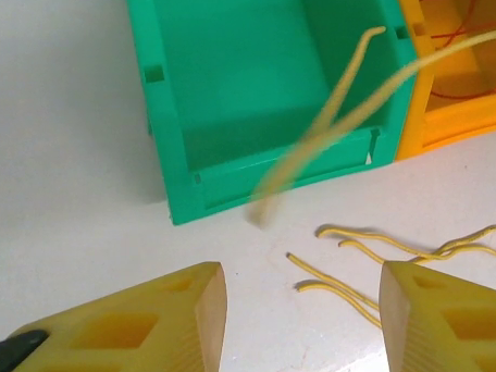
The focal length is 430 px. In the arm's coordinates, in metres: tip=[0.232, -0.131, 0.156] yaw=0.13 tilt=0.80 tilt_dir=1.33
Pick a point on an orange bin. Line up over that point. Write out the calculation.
Orange bin: at (404, 5)
Spot straight below the gripper: (209, 264)
Offset right in the image ≈ 0.075 m
Offset up in the image ≈ 0.116 m
Image right, in the arm's axes = (cos(yaw), sin(yaw)) = (cos(0.13), sin(0.13)) = (0.992, 0.130)
Image up, in the arm's axes = (-sin(yaw), cos(yaw)) = (-0.130, 0.992)
Move = offset right * image right + offset up * image up = 0.075 * (0.992, 0.130) + 0.116 * (-0.130, 0.992) = (0.059, 0.125) m
Goal = tip + move = (0.232, -0.131) + (0.059, 0.125) = (0.291, -0.006) m
Length of the move = sqrt(0.059^2 + 0.125^2) = 0.138 m
Lined up before moving (within 0.02 m)? 0.138 >= 0.02, so no
